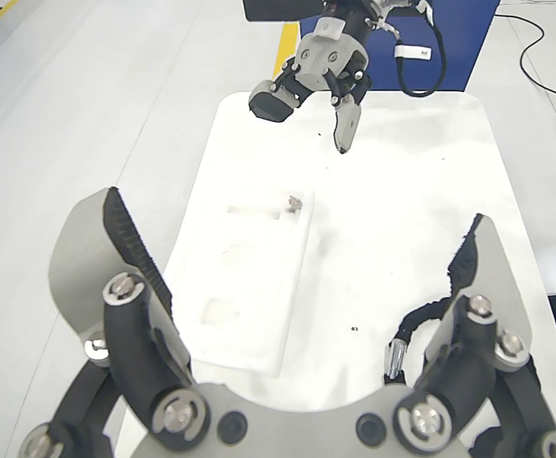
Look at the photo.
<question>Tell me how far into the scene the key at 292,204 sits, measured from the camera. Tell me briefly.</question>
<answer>It's roughly 546 mm from the lens.</answer>
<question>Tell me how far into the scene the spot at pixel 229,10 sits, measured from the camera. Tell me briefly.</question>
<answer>It's roughly 2068 mm from the lens.</answer>
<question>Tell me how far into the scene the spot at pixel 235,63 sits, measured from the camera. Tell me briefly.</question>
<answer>It's roughly 1786 mm from the lens.</answer>
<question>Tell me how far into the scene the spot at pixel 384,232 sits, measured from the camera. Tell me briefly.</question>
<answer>It's roughly 548 mm from the lens.</answer>
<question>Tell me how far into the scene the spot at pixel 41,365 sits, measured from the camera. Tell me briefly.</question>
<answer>It's roughly 1157 mm from the lens.</answer>
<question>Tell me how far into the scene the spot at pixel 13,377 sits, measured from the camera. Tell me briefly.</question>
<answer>It's roughly 1151 mm from the lens.</answer>
